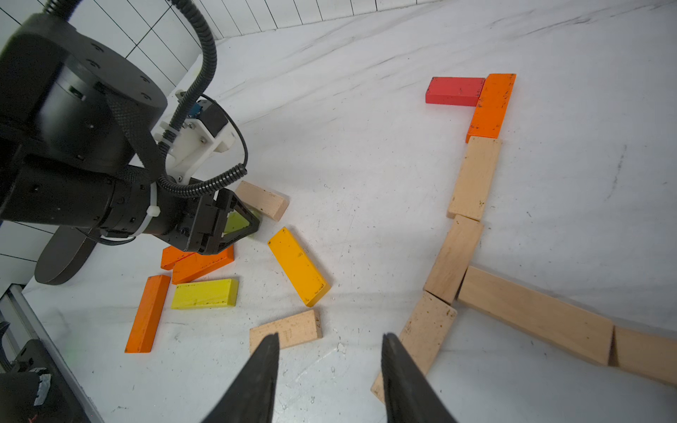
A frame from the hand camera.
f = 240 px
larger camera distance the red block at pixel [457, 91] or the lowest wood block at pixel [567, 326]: red block
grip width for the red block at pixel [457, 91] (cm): 3
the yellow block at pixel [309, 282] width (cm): 3
